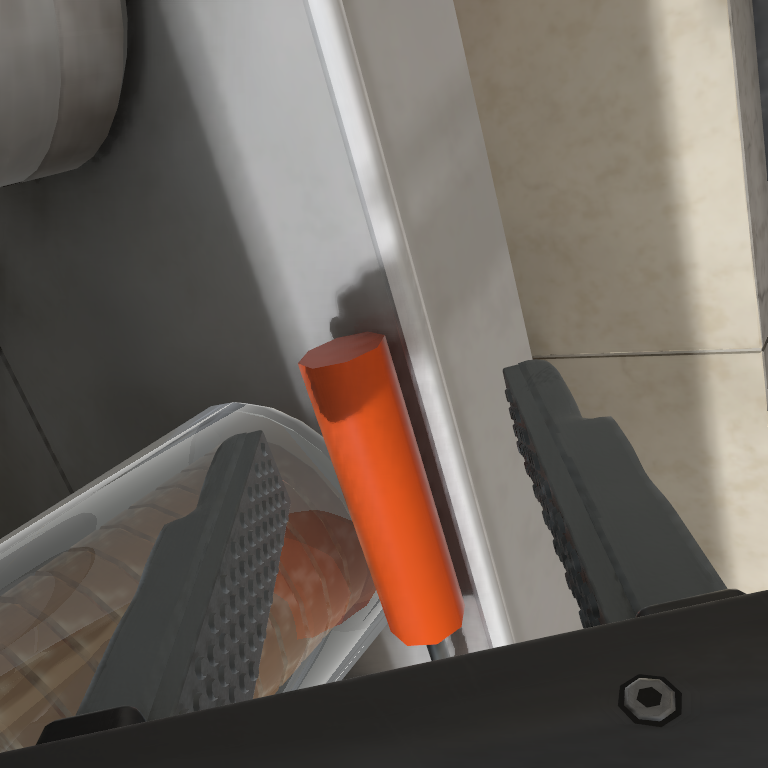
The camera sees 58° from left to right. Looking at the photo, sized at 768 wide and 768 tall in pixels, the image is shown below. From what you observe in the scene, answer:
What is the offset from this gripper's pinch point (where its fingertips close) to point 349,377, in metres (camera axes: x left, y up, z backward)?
(0.010, 0.013, -0.021)

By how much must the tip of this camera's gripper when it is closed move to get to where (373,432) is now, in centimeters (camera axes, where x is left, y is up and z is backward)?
(0.4, -0.1, -2.7)

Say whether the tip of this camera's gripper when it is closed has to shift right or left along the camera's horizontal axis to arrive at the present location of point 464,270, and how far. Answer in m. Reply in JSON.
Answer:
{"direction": "right", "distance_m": 0.022}

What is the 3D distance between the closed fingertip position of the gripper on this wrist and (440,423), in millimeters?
42

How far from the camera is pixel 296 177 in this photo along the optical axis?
18.2 cm

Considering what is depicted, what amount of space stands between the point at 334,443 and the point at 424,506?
3.1cm

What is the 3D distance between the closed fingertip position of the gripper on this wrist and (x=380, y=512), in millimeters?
42

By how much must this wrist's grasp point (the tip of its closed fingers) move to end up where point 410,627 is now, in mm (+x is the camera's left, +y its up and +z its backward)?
(-6, -59, -49)

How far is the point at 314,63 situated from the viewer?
163 mm

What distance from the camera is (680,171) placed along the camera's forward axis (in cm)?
53.3

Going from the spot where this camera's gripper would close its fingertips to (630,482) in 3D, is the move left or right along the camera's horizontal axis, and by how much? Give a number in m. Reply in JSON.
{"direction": "right", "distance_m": 0.033}

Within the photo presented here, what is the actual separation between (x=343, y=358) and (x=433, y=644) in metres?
0.098

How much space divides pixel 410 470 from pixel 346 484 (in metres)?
0.018

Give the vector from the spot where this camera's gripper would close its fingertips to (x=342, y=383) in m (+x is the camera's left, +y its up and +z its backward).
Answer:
(0.012, 0.012, -0.022)

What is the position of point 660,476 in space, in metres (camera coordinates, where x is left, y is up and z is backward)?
(-0.262, -0.088, -0.660)

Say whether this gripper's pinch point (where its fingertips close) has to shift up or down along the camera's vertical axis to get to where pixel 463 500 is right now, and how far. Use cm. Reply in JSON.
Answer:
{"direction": "down", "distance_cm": 2.2}

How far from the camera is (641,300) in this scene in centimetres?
59.5

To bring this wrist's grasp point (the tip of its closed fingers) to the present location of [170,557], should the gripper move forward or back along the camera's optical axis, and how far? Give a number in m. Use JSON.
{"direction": "back", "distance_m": 0.038}

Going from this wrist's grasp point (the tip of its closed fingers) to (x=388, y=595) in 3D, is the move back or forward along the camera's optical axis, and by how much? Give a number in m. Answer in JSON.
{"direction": "forward", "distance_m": 0.047}

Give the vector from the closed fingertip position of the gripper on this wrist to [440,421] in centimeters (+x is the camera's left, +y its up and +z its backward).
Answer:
(-1.4, 0.1, -3.9)
